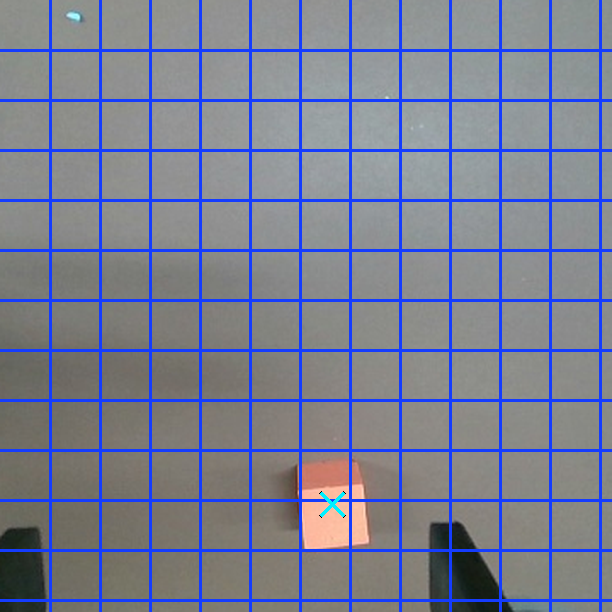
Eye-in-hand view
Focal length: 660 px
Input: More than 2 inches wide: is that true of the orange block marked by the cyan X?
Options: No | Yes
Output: Yes
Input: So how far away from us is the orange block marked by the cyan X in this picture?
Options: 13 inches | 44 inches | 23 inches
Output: 23 inches
